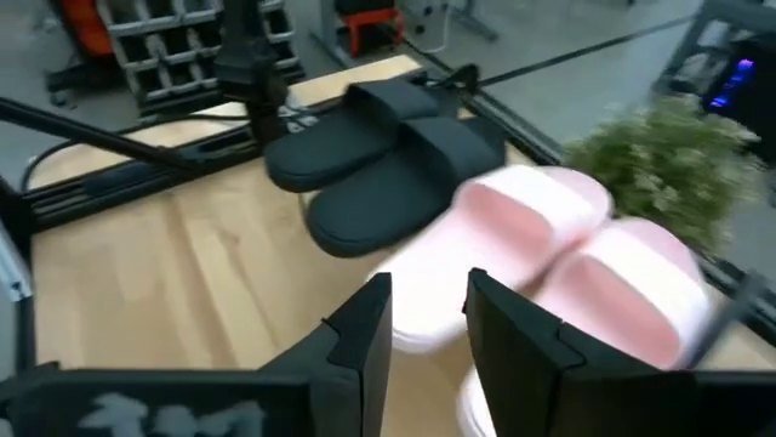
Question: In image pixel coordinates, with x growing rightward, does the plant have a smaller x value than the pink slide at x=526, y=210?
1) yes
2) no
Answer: 2

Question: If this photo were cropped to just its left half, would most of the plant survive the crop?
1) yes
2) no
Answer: 2

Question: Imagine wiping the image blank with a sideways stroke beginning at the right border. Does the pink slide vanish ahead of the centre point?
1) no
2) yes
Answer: 2

